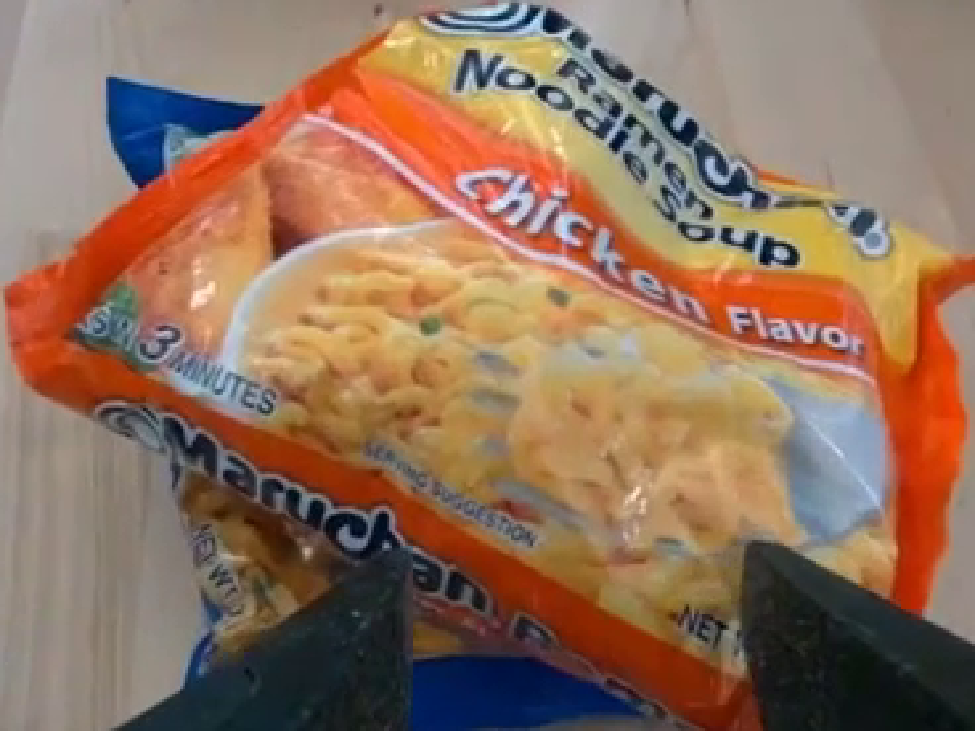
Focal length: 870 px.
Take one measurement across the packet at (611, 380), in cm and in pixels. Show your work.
Physical size ≈ 13.1 cm
Edges: (197, 156), (938, 557)
Apparent size = √((938 - 197)² + (557 - 156)²) = 843 px
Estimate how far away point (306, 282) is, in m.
0.118
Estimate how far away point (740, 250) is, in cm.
14.0
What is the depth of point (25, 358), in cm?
12.5
